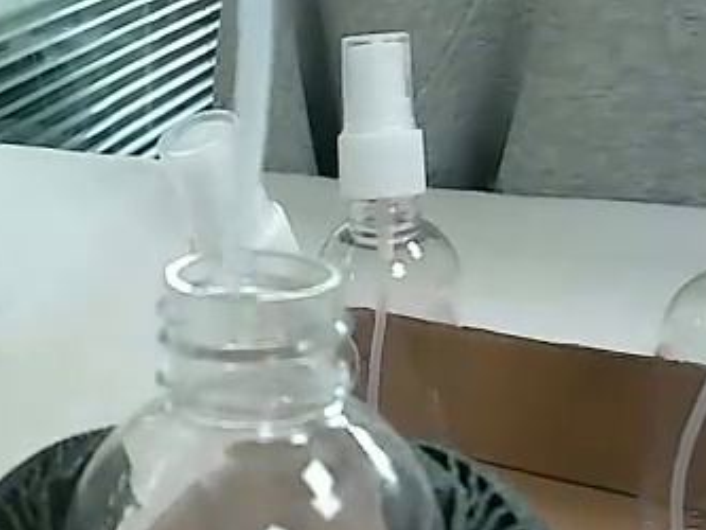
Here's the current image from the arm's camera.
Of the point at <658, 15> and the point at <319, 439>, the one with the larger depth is the point at <658, 15>.
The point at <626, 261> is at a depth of 50.0 cm.
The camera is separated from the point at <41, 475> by 11.3 cm.
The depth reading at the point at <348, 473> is 10.6 cm.
